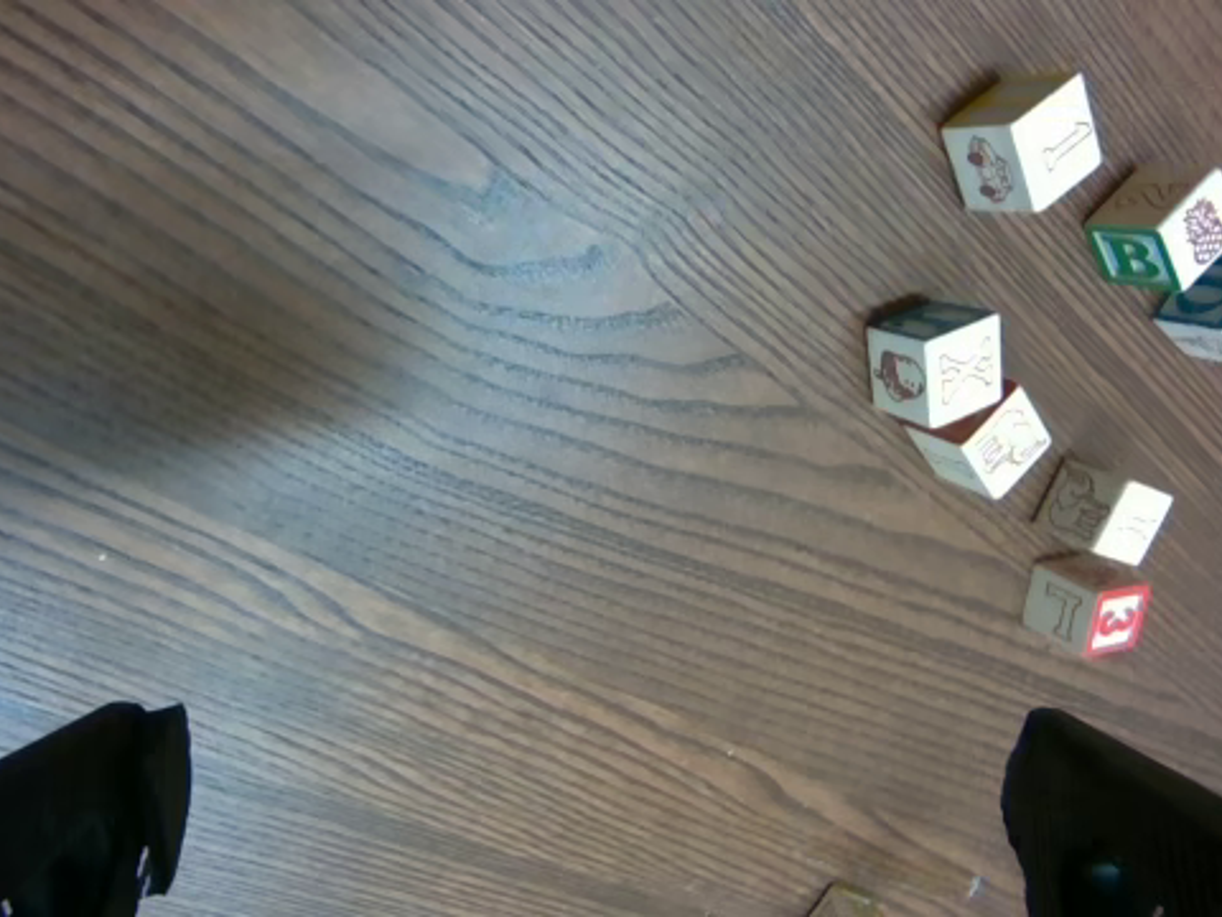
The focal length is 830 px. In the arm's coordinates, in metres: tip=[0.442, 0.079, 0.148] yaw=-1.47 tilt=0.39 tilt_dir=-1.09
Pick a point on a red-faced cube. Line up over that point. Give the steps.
Red-faced cube: pixel (1090, 594)
Going straight down, the gripper lands at: (369, 421)
Offset right in the image ≈ 0.272 m
Offset up in the image ≈ -0.088 m
Image right, in the arm's axes = (cos(yaw), sin(yaw)) = (cos(-1.47), sin(-1.47)) = (0.101, -0.995)
Image up, in the arm's axes = (-sin(yaw), cos(yaw)) = (0.995, 0.101)
Move = offset right × image right + offset up × image up = 0.272 × (0.101, -0.995) + (-0.088) × (0.995, 0.101) = (-0.060, -0.280) m
New position = tip + move = (0.442, 0.079) + (-0.060, -0.280) = (0.382, -0.201) m
Length of the move = √((-0.060)² + (-0.280)²) = 0.286 m
Lined up before moving (within 0.02 m)? 0.286 ≥ 0.02, so no
